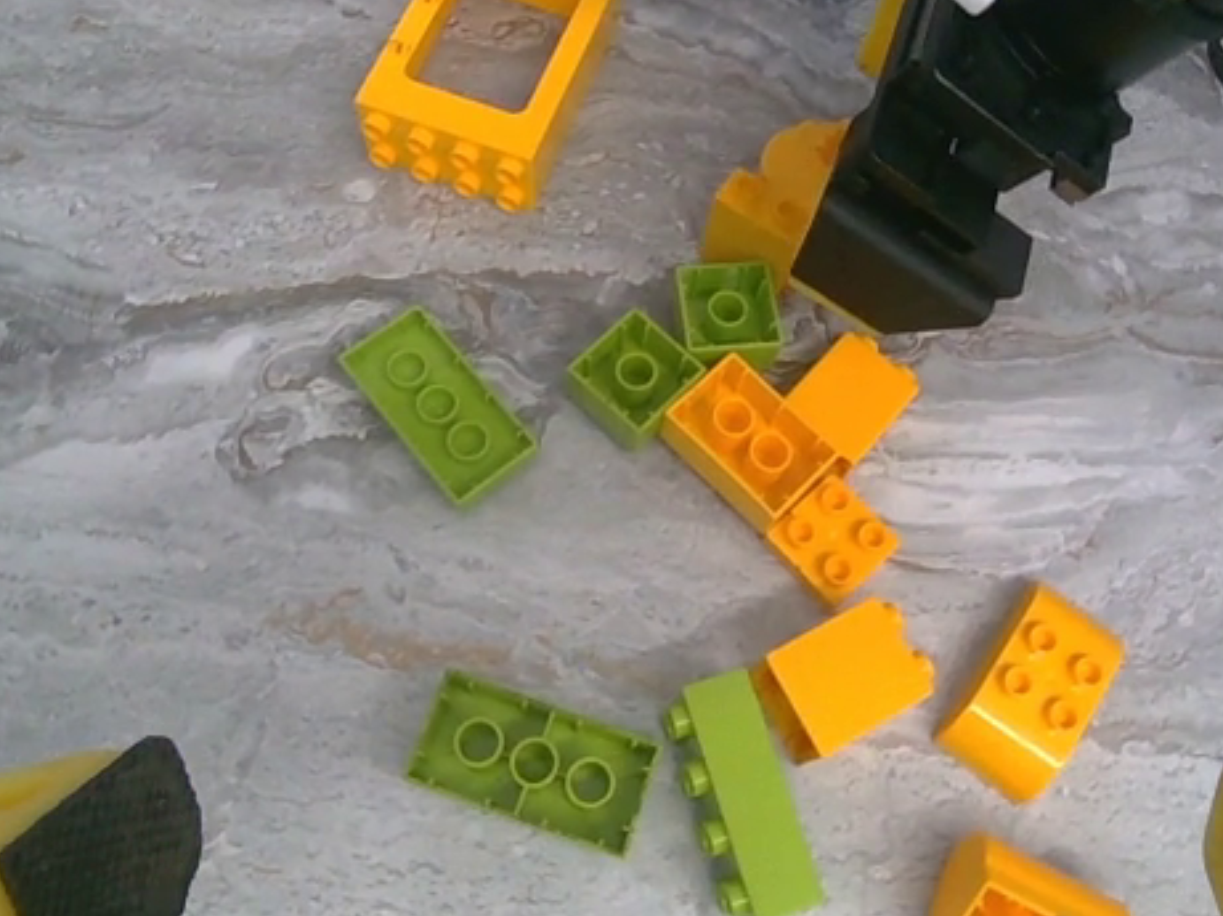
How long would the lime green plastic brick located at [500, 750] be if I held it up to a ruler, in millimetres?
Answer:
63
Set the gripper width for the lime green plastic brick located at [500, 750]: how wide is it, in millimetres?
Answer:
31
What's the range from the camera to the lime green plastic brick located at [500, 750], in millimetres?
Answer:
281
